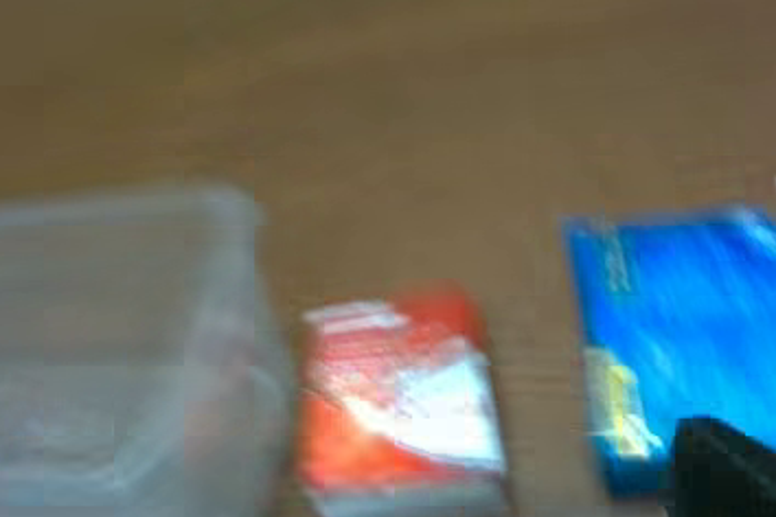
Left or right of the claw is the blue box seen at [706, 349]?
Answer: Right.
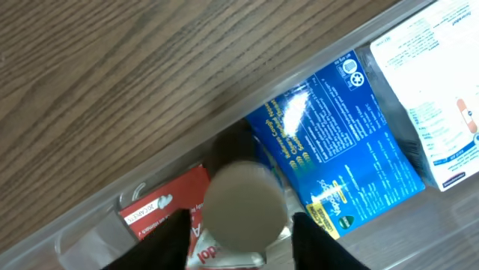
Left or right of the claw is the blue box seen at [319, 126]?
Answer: Right.
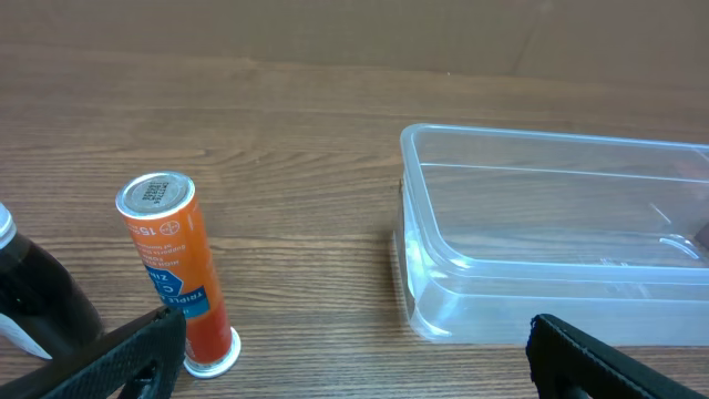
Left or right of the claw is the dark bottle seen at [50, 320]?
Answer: Left.
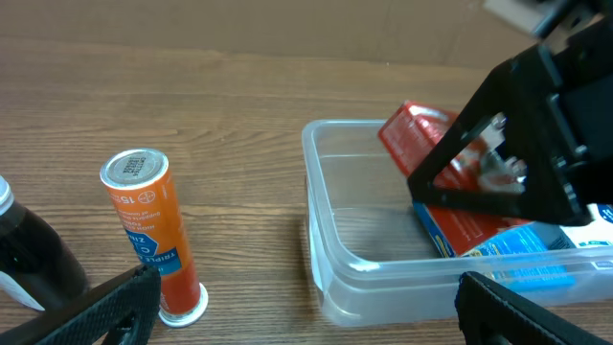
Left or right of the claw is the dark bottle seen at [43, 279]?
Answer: Left.
